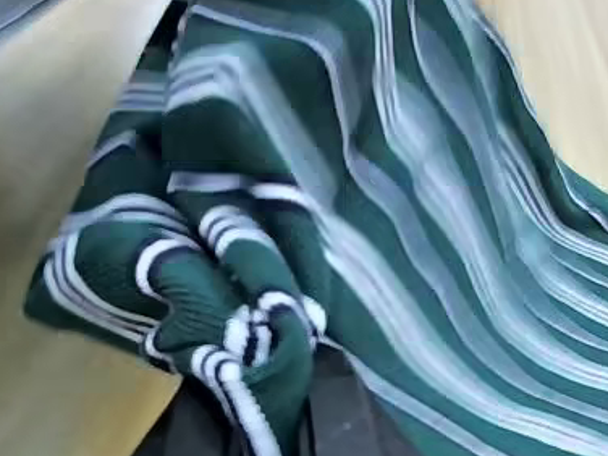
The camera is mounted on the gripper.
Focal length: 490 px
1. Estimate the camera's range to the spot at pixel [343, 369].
2.9 inches
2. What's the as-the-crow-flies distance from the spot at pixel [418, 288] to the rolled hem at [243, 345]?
3.6 inches
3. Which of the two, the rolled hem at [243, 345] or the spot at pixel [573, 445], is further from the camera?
the spot at pixel [573, 445]
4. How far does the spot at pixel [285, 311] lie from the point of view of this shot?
2.8 inches
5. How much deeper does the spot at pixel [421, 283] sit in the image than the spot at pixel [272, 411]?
3.3 inches
